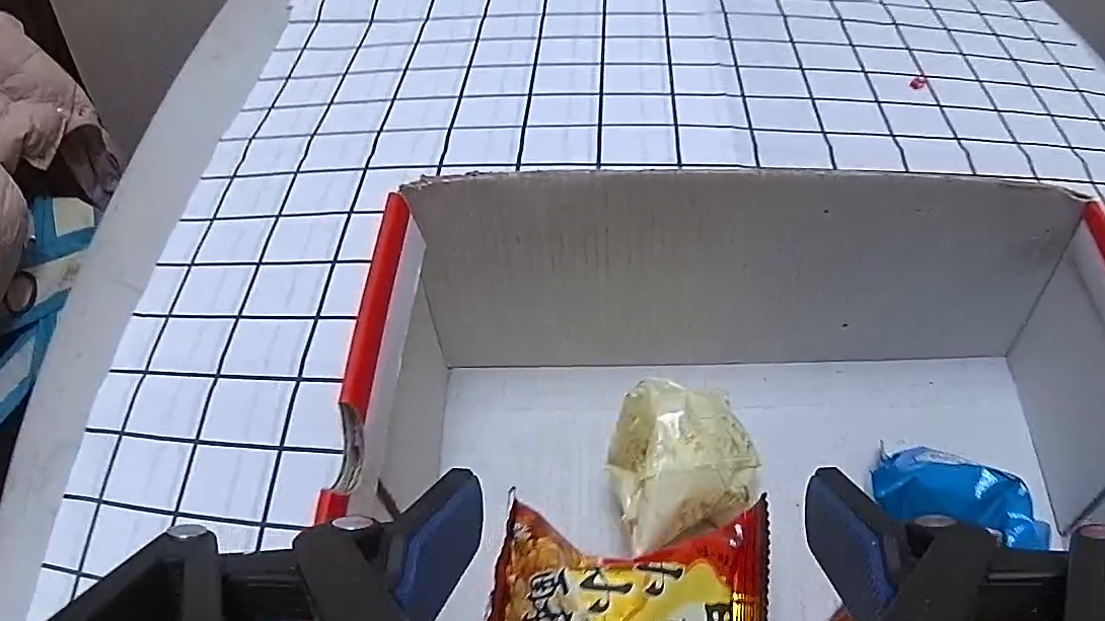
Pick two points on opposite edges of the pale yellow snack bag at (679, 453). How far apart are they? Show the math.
Physical size: about 5.6 cm
Edge pixels: (608, 480), (744, 429)
Size in pixels = sqrt((744 - 608)^2 + (480 - 429)^2) = 145 px
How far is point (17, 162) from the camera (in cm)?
68.9
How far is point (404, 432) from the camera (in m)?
0.257
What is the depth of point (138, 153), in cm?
44.9
